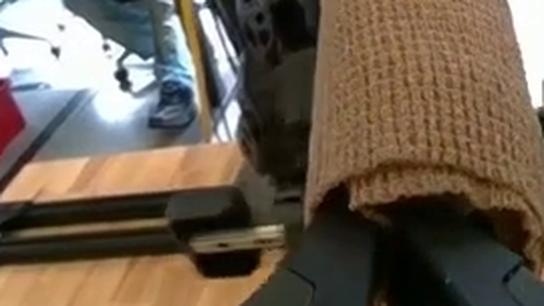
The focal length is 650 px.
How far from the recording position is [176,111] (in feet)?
7.883

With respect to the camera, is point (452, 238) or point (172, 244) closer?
point (452, 238)

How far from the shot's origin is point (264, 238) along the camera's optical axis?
562 millimetres

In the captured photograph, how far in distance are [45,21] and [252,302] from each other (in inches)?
136.32

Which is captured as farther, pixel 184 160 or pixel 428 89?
pixel 184 160

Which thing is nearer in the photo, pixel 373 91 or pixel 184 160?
pixel 373 91

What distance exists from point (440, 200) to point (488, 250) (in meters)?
0.015

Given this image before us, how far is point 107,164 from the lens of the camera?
0.790 m

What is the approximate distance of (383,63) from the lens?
0.103 metres

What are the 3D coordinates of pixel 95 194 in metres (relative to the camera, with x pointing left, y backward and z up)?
(0.194, -0.737, -0.045)

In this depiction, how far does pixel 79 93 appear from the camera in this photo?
9.468 ft

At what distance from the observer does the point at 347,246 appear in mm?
80

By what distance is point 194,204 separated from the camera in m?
0.598

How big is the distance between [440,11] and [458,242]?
4.5cm

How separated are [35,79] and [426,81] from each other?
328.3cm

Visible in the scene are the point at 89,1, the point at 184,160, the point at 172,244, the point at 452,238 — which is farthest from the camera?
the point at 89,1

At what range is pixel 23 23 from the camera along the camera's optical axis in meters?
3.284

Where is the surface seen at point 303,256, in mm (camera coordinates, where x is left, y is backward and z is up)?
(-4, -78, -12)

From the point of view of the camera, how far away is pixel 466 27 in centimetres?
10.7

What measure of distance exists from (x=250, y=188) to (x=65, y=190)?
0.835 ft

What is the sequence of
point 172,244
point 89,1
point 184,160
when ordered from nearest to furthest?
point 172,244
point 184,160
point 89,1

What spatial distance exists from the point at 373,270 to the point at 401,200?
20mm

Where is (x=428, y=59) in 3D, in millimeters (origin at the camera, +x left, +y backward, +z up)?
(-25, -102, 15)
